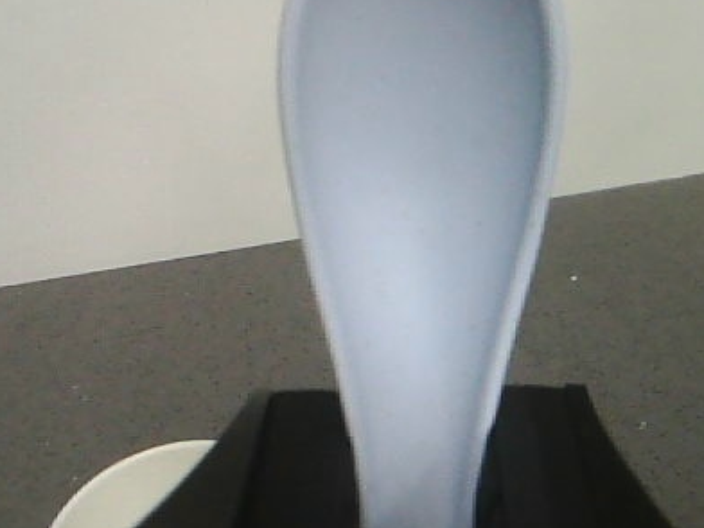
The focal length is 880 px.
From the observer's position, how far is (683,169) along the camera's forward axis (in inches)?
29.84

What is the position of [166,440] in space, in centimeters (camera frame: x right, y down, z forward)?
(-11.2, 10.7, 55.1)

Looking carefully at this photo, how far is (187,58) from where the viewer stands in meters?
0.634

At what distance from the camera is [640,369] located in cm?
56.5

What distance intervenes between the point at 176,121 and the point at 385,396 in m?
0.578

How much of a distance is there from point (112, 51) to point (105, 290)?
0.182 meters

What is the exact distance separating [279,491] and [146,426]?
48.9cm

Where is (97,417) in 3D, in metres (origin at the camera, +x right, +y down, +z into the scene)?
(-0.158, 0.096, 0.573)

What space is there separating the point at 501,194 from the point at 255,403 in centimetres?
4.2

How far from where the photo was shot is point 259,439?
100 mm

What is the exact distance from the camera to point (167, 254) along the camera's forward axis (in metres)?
0.717

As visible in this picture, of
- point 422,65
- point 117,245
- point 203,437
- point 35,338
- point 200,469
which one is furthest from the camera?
point 117,245

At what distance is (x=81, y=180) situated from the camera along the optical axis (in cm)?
67.1

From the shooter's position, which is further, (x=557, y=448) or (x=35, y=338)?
(x=35, y=338)

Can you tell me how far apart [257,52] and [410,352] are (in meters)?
0.557

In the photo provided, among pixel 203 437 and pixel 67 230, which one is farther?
pixel 67 230

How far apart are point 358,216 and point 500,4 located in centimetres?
3.4

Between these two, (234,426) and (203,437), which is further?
(203,437)

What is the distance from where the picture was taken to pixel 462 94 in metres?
0.116

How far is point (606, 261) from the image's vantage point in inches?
26.26

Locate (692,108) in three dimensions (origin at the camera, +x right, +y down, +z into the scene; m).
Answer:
(0.287, -0.131, 0.724)

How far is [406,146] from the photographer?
11.9cm

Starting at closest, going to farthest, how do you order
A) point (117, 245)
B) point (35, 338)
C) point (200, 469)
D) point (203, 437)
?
point (200, 469), point (203, 437), point (35, 338), point (117, 245)
